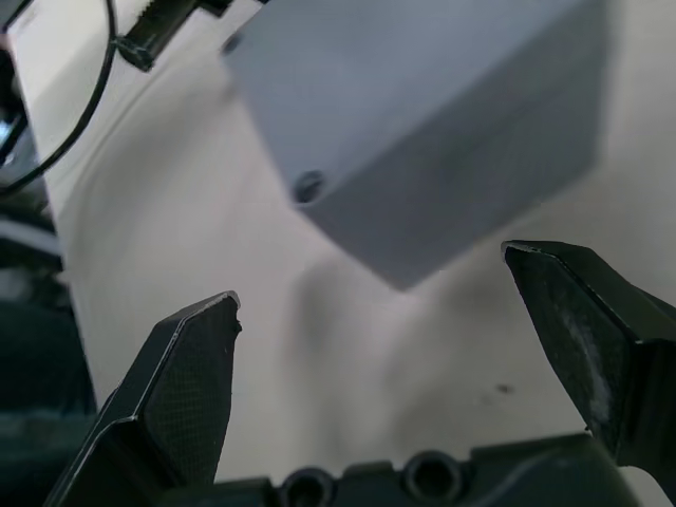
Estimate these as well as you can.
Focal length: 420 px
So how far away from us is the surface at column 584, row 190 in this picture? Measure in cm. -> about 11.0 cm
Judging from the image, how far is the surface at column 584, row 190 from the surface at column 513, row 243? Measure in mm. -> about 30 mm
